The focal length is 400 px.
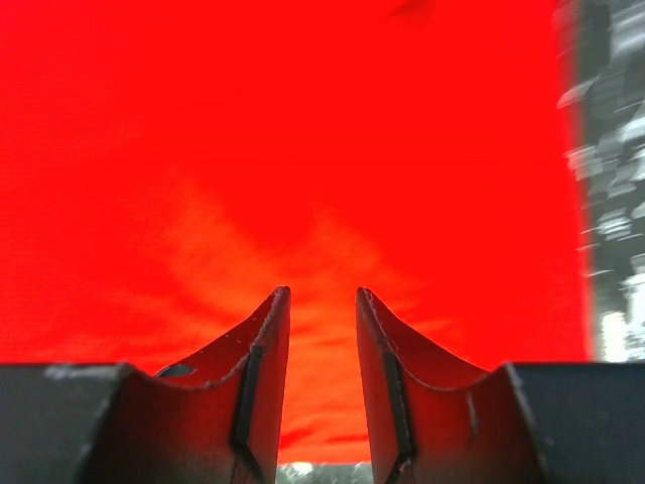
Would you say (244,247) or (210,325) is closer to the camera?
(244,247)

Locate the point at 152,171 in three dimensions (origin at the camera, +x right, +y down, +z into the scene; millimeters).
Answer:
(-86, -37, 195)

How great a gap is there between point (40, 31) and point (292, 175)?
4.94 inches

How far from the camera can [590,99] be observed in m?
0.16

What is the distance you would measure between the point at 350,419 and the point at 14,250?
0.753 feet

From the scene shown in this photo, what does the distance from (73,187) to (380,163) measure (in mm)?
159

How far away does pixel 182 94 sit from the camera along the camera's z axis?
0.578 feet

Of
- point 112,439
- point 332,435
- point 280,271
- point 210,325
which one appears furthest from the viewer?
point 332,435

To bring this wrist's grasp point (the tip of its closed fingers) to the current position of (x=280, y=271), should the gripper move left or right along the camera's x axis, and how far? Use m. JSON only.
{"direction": "left", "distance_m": 0.023}

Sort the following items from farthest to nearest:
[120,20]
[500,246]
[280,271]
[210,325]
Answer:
[210,325] → [280,271] → [500,246] → [120,20]

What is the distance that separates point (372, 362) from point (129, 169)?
16.1 centimetres

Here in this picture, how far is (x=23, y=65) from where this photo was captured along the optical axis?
0.18m

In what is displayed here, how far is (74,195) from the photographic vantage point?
0.21 metres

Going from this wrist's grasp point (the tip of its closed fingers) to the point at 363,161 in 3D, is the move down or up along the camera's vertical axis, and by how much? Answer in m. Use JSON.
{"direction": "up", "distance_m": 0.058}

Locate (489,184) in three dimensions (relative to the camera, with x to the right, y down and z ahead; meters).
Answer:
(0.074, -0.028, 0.178)

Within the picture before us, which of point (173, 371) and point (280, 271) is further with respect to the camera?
point (280, 271)

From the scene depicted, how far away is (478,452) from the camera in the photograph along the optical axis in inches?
1.62

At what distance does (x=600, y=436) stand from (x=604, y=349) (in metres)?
0.23

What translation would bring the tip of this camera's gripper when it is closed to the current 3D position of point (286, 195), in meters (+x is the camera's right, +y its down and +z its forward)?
(-0.018, -0.044, 0.043)

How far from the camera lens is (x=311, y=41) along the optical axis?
160 mm

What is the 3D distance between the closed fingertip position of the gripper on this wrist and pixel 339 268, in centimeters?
5.9

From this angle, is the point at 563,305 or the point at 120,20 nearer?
the point at 120,20

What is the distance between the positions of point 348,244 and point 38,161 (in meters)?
0.16

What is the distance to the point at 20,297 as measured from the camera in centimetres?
24.4

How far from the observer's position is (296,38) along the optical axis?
160mm

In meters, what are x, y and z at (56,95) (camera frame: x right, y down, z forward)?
(-0.126, -0.071, 0.183)

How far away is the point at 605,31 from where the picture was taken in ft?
0.48
